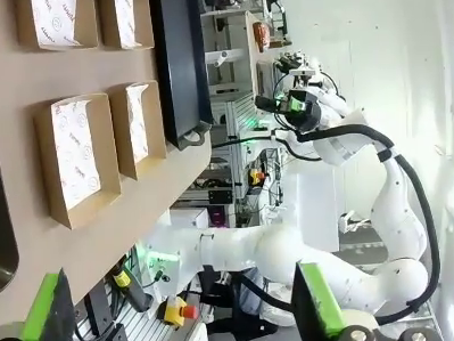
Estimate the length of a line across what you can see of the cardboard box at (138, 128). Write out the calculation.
Physical size ~ 14.6 cm
Edges: (132, 84), (144, 172)
Size in pixels = sqrt((144 - 132)**2 + (172 - 84)**2) = 89 px
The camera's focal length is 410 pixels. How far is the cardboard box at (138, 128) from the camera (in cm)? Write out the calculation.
Distance from the camera = focal length * physical size / size in pixels = 410 * 14.6 / 89 = 67.3 cm
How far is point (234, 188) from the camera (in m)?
2.65
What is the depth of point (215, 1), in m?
3.30
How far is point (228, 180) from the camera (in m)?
2.67
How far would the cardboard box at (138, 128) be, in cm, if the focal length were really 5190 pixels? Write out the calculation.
Distance from the camera = focal length * physical size / size in pixels = 5190 * 14.6 / 89 = 851.4 cm
